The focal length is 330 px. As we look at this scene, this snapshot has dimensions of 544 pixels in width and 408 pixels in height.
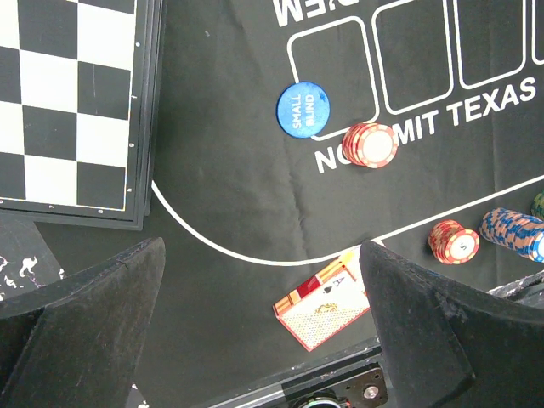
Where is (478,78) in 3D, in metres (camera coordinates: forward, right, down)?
(0.323, 0.209, -0.126)

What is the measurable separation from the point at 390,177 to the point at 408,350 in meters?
0.265

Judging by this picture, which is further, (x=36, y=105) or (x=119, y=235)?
(x=119, y=235)

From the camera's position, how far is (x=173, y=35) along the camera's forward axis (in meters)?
0.265

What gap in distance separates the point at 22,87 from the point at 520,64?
1.427 feet

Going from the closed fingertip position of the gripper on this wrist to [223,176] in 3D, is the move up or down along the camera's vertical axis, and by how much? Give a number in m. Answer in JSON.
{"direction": "up", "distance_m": 0.046}

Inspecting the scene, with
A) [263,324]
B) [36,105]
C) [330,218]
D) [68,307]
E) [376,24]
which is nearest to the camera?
[68,307]

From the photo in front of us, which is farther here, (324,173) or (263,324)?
(263,324)

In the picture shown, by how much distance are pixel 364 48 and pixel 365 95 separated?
0.041 m

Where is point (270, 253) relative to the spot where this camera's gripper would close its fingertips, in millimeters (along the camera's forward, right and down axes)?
(197, 7, 31)

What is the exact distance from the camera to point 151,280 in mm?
133

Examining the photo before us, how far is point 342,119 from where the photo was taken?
0.313 meters

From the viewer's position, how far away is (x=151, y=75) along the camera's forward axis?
0.782 feet

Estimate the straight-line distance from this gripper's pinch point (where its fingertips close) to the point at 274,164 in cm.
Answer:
17.6

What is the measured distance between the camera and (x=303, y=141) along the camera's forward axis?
1.027 feet

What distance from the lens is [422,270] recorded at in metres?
0.105

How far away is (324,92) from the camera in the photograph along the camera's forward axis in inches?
11.82

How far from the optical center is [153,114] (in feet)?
0.839

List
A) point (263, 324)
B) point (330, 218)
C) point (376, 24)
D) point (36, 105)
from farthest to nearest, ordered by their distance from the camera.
point (263, 324)
point (330, 218)
point (376, 24)
point (36, 105)

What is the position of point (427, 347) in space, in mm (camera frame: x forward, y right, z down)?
(89, 44, 38)

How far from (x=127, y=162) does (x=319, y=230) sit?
0.642ft

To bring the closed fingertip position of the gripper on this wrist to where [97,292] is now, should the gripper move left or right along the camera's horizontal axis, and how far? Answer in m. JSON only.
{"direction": "left", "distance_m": 0.045}

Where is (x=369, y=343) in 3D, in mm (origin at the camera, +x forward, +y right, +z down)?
(422, 132, 175)

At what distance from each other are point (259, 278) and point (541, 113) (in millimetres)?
345

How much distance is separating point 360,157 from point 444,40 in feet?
0.439

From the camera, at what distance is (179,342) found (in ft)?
1.191

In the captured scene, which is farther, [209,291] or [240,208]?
[209,291]
